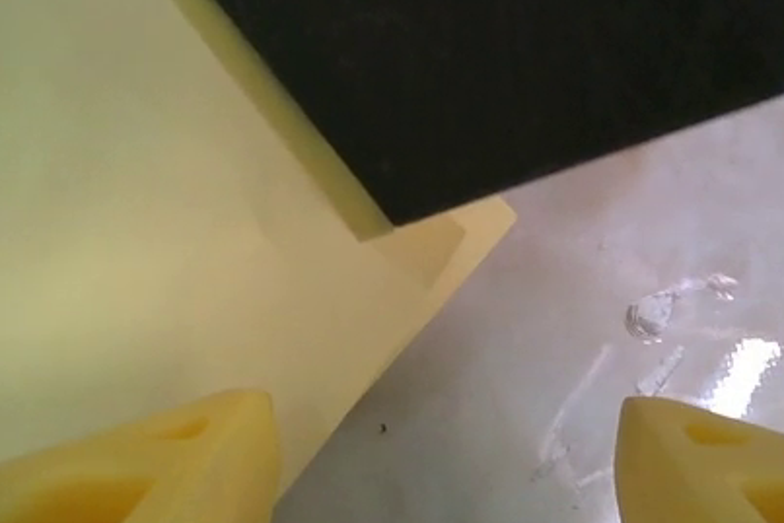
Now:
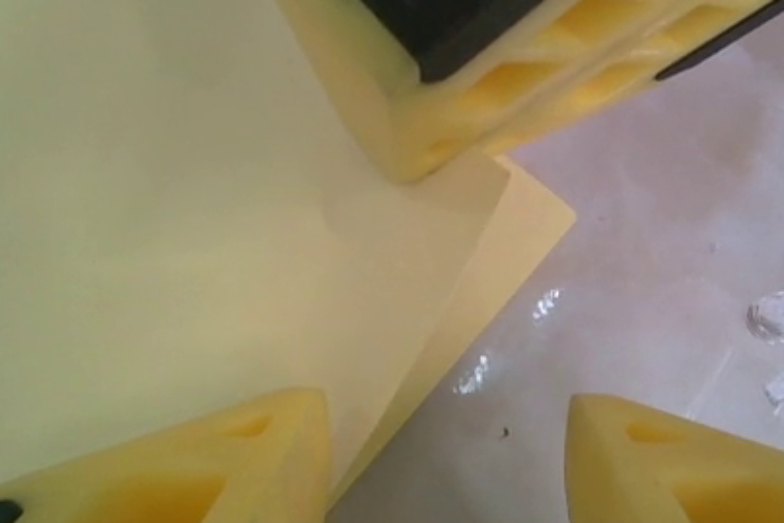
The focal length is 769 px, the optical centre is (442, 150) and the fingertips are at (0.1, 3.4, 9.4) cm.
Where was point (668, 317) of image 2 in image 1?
[552, 316]
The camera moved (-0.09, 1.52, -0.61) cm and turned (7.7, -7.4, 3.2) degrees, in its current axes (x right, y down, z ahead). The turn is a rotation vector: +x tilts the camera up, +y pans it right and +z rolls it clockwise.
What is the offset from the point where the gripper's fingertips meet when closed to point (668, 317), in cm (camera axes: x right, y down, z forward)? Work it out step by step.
Match in image 1: (552, 316)
Lens distortion: small
Without the rotation = (552, 316) rotated by (-7.7, 7.4, -3.2) degrees = (675, 425)
Shift in y = 425 - 317 = 108 px
Pixels from centre = 425 - 150 = 275 px
Depth = (focal length · move down - pixels from centre · move ahead) / shift = (769 · 1.52 - 275 · (-0.61)) / 108 = (1168.88 - (-167.75)) / 108 = 1336.63 / 108 = 12.4 cm
Right of the camera = (x - centre x) · depth / focal length = (668 - 442) · 12.4 / 769 = 3.6 cm
Down from the camera = (y - centre y) · depth / focal length = (317 - 150) · 12.4 / 769 = 2.7 cm
Offset = (right, down, depth) - fingertips = (3.6, 2.7, 12.4) - (0.1, 3.4, 9.4) = (3.5, -0.7, 3.0) cm
If I closed now, would that point be between the fingertips? no
